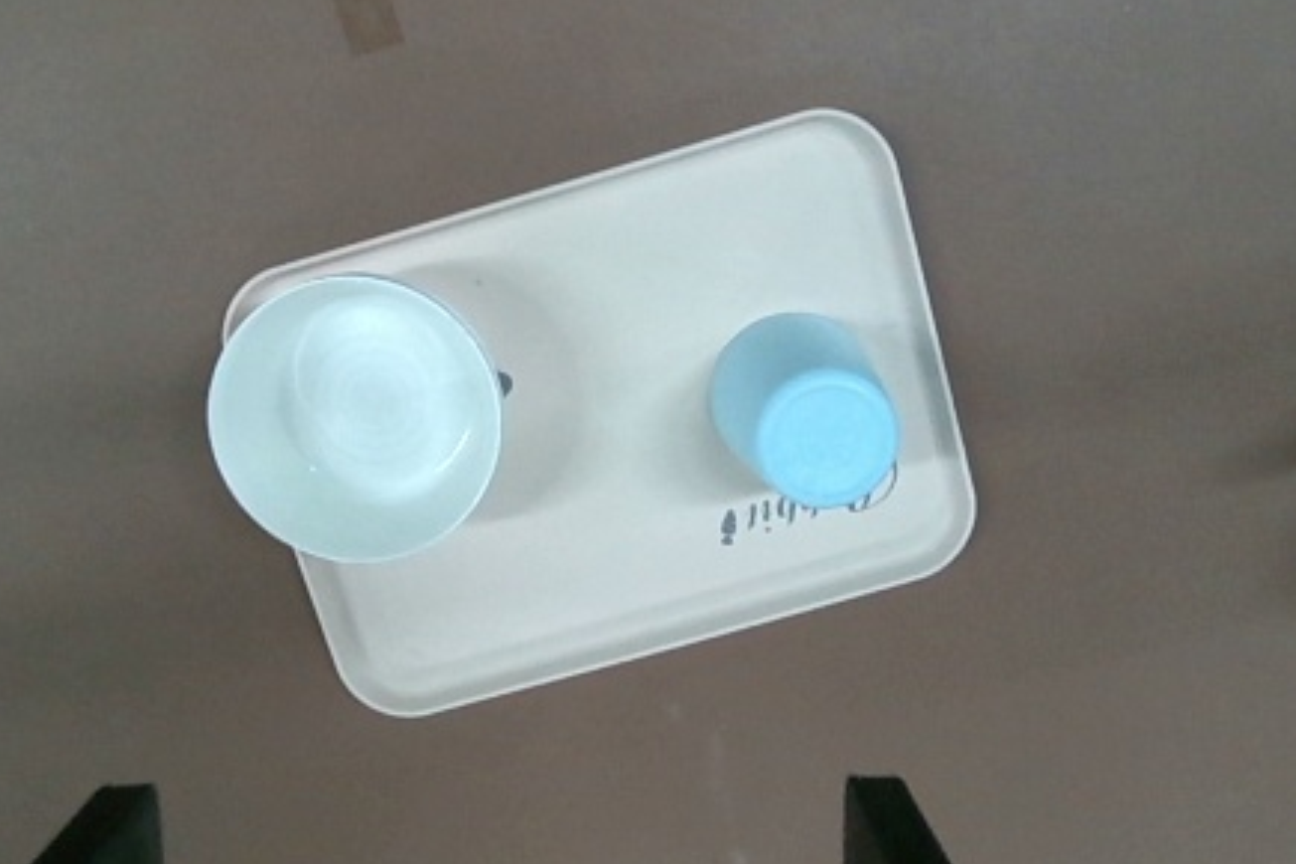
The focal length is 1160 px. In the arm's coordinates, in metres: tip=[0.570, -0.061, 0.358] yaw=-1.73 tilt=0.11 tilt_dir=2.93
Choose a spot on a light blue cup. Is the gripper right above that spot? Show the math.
Light blue cup: pixel (799, 403)
Going straight down, the gripper lands at: (563, 341)
Offset right in the image ≈ 0.092 m
Offset up in the image ≈ -0.010 m
Image right, in the arm's axes = (cos(yaw), sin(yaw)) = (cos(-1.73), sin(-1.73)) = (-0.159, -0.987)
Image up, in the arm's axes = (-sin(yaw), cos(yaw)) = (0.987, -0.159)
Move = offset right × image right + offset up × image up = 0.092 × (-0.159, -0.987) + (-0.010) × (0.987, -0.159) = (-0.024, -0.089) m
Target = tip + move = (0.570, -0.061) + (-0.024, -0.089) = (0.546, -0.150) m
Distance to move = √((-0.024)² + (-0.089)²) = 0.092 m
Lined up (within 0.02 m)? 0.092 ≥ 0.02, so no
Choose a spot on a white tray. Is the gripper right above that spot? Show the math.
White tray: pixel (621, 543)
Going straight down, the gripper lands at: (563, 341)
Offset right in the image ≈ 0.026 m
Offset up in the image ≈ -0.096 m
Image right, in the arm's axes = (cos(yaw), sin(yaw)) = (cos(-1.73), sin(-1.73)) = (-0.159, -0.987)
Image up, in the arm's axes = (-sin(yaw), cos(yaw)) = (0.987, -0.159)
Move = offset right × image right + offset up × image up = 0.026 × (-0.159, -0.987) + (-0.096) × (0.987, -0.159) = (-0.099, -0.010) m
Target = tip + move = (0.570, -0.061) + (-0.099, -0.010) = (0.471, -0.071) m
Distance to move = √((-0.099)² + (-0.010)²) = 0.100 m
Lined up (within 0.02 m)? 0.100 ≥ 0.02, so no
